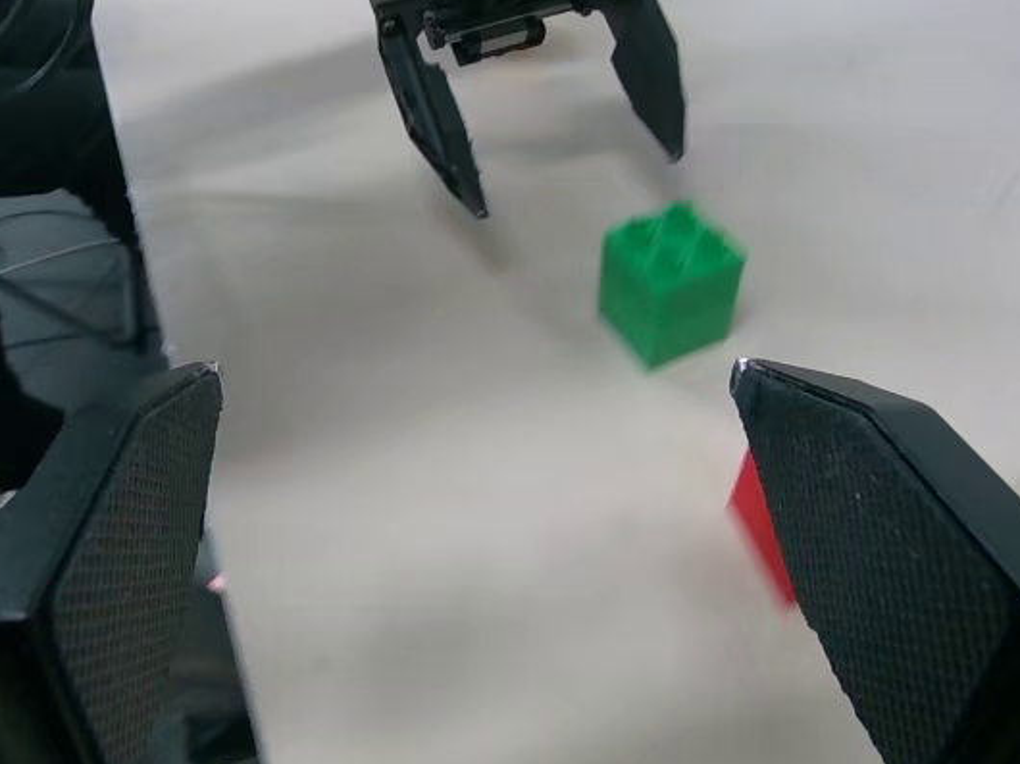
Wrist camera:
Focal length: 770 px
### How wide is the green cube, for grasping purposes, in cm? Tell me briefly.
4.7cm

